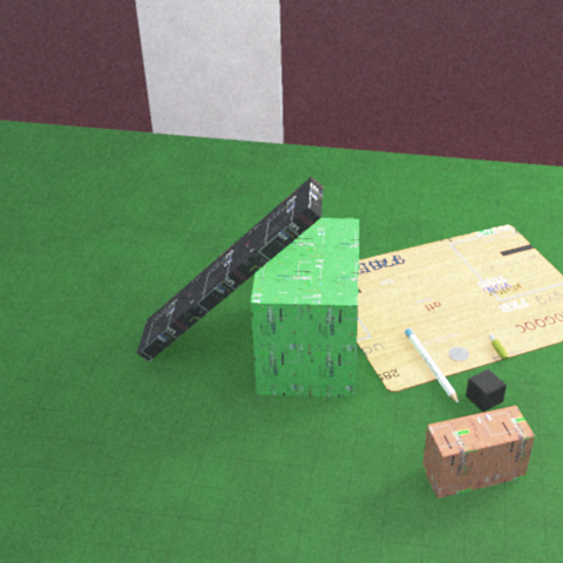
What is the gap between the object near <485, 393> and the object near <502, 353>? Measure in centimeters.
3.9
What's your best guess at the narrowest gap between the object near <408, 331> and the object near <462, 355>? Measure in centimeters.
2.0
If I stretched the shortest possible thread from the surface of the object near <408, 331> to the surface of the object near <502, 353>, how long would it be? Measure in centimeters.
6.5
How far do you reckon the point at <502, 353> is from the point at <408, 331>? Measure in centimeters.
9.6
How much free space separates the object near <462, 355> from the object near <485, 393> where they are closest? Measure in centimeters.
3.6
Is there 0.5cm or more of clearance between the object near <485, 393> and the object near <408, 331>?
Yep.
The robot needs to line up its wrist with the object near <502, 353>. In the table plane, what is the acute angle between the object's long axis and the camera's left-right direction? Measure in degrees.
75
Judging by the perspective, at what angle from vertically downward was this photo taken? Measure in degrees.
52
